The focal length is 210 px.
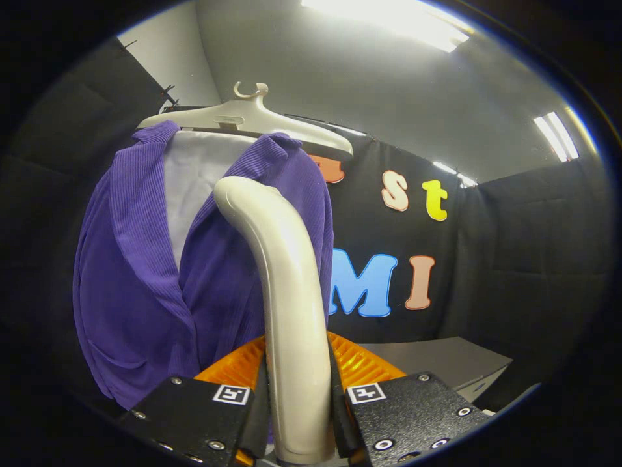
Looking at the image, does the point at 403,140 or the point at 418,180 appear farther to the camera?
the point at 403,140

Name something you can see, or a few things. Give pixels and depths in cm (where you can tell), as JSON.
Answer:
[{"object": "pale plastic hanger", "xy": [252, 120]}, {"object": "garment steamer", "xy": [291, 305], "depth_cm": 10.0}, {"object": "purple ribbed garment", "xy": [148, 273], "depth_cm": 16.2}]

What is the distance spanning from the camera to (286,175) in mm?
244

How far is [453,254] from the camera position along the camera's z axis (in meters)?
0.985

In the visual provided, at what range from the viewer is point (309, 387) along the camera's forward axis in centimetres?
7.3

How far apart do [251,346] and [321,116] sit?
2973mm

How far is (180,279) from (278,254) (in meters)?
0.149

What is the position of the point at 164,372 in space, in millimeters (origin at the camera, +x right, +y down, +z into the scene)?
(-175, 191, 155)

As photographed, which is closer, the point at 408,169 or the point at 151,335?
the point at 151,335

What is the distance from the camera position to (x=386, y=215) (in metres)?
0.926

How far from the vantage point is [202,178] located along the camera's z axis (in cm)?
23.1

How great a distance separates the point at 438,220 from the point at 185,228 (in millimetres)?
1153

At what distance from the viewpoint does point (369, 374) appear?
77 mm

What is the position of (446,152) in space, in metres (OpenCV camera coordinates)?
(2.031, -1.407, 2.501)

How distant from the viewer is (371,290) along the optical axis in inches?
32.62

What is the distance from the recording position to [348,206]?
88.7 cm

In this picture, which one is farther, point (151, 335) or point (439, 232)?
point (439, 232)

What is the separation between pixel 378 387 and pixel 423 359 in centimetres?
55.9
